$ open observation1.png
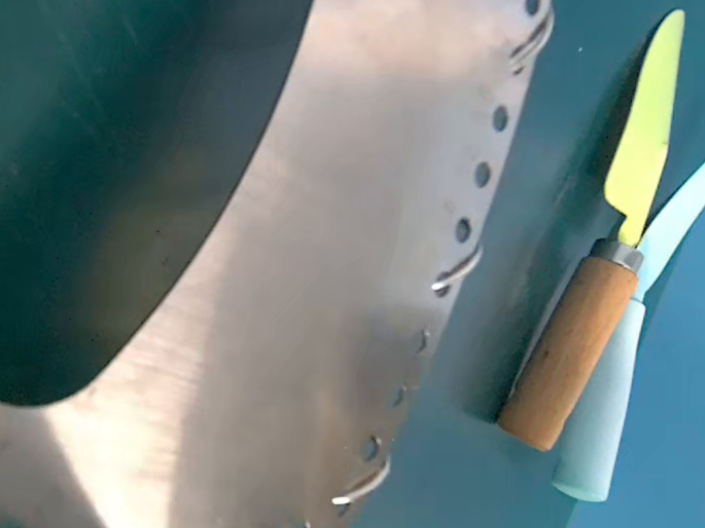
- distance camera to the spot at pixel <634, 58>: 12.8 inches.
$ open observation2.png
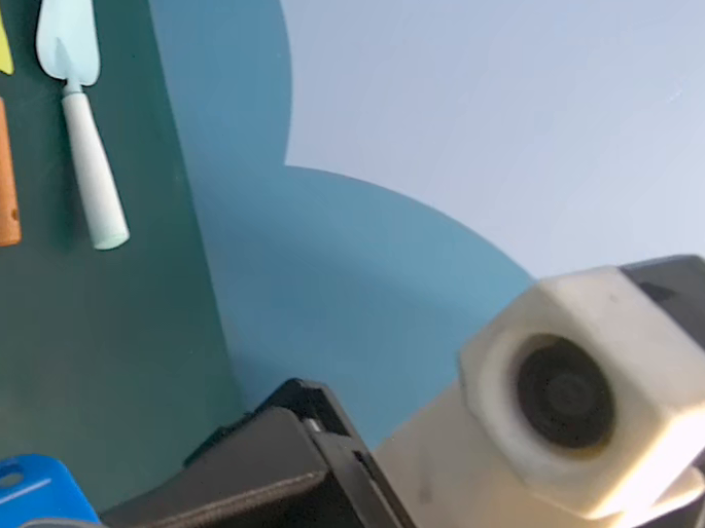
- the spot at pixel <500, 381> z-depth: 6.2 inches.
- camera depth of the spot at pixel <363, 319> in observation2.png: 27.4 inches.
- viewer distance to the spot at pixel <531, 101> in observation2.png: 24.7 inches.
